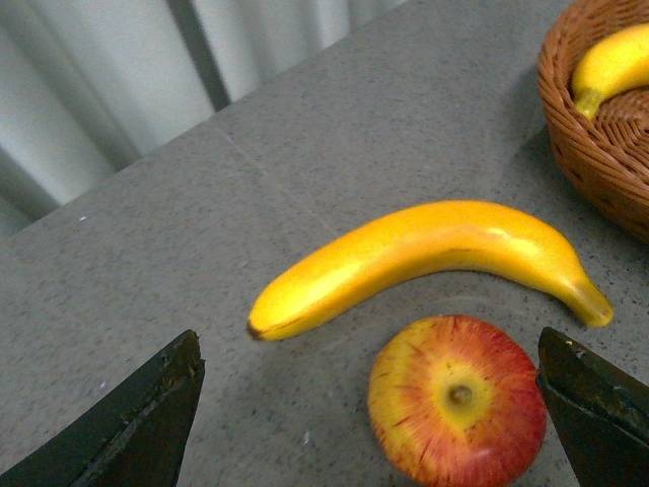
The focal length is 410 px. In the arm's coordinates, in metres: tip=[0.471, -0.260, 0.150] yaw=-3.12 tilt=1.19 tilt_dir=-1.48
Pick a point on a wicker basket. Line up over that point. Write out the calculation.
Wicker basket: at (602, 152)
Going straight down, the gripper lands at: (372, 418)
Error right in the picture ≈ 0.130 m
Error up in the picture ≈ 0.125 m
Picture right, in the arm's axes = (cos(yaw), sin(yaw)) = (cos(-3.12), sin(-3.12)) = (-1.000, -0.022)
Picture up, in the arm's axes = (-sin(yaw), cos(yaw)) = (0.022, -1.000)
Move = error right × picture right + error up × picture up = 0.130 × (-1.000, -0.022) + 0.125 × (0.022, -1.000) = (-0.127, -0.128) m
Goal = tip + move = (0.471, -0.260) + (-0.127, -0.128) = (0.344, -0.388) m
Length of the move = √((-0.127)² + (-0.128)²) = 0.180 m
Already lined up (within 0.02 m)? 0.180 ≥ 0.02, so no
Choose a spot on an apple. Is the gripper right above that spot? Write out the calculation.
Apple: at (458, 415)
Going straight down, the gripper lands at: (372, 418)
Error right in the picture ≈ 0.032 m
Error up in the picture ≈ -0.003 m
Picture right, in the arm's axes = (cos(yaw), sin(yaw)) = (cos(-3.12), sin(-3.12)) = (-1.000, -0.022)
Picture up, in the arm's axes = (-sin(yaw), cos(yaw)) = (0.022, -1.000)
Move = error right × picture right + error up × picture up = 0.032 × (-1.000, -0.022) + (-0.003) × (0.022, -1.000) = (-0.032, 0.002) m
Goal = tip + move = (0.471, -0.260) + (-0.032, 0.002) = (0.439, -0.258) m
Length of the move = √((-0.032)² + 0.002²) = 0.032 m
Lined up (within 0.02 m)? 0.032 ≥ 0.02, so no
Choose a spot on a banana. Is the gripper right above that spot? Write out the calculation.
Banana: at (413, 242)
Going straight down, the gripper lands at: (372, 418)
Error right in the picture ≈ 0.028 m
Error up in the picture ≈ 0.093 m
Picture right, in the arm's axes = (cos(yaw), sin(yaw)) = (cos(-3.12), sin(-3.12)) = (-1.000, -0.022)
Picture up, in the arm's axes = (-sin(yaw), cos(yaw)) = (0.022, -1.000)
Move = error right × picture right + error up × picture up = 0.028 × (-1.000, -0.022) + 0.093 × (0.022, -1.000) = (-0.026, -0.094) m
Goal = tip + move = (0.471, -0.260) + (-0.026, -0.094) = (0.445, -0.354) m
Length of the move = √((-0.026)² + (-0.094)²) = 0.098 m
Lined up (within 0.02 m)? 0.098 ≥ 0.02, so no
